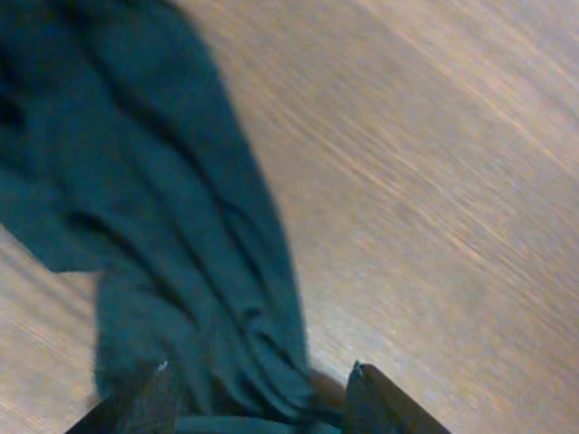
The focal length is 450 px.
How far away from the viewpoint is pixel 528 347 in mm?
333

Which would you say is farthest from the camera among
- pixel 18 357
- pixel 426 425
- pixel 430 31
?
pixel 430 31

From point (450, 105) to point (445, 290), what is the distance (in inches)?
5.12

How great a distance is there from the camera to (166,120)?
27.4 centimetres

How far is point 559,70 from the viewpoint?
348 millimetres

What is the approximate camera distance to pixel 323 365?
295 mm

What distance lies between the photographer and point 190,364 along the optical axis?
0.273 meters

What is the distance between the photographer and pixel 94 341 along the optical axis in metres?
0.260

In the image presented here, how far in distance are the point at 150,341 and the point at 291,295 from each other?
0.303 ft

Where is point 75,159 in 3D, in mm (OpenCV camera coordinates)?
(-127, -34, 257)

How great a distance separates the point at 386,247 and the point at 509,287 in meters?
0.099

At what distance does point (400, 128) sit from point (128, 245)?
19.7cm

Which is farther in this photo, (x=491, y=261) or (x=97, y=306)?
(x=491, y=261)

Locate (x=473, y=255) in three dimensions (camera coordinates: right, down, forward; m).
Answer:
(0.129, 0.027, 0.325)

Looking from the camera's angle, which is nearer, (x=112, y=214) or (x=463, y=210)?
(x=112, y=214)

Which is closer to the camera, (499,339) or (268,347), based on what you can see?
(268,347)

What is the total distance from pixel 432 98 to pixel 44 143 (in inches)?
10.06

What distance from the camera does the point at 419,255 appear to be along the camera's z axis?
314 mm

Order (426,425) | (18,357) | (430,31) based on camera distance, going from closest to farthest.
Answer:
1. (426,425)
2. (18,357)
3. (430,31)

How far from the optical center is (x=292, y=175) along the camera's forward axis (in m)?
0.295

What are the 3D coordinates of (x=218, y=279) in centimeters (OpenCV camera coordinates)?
(-4.5, 3.9, 28.0)

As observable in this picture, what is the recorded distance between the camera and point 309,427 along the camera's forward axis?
288 millimetres

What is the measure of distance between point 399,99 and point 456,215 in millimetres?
91
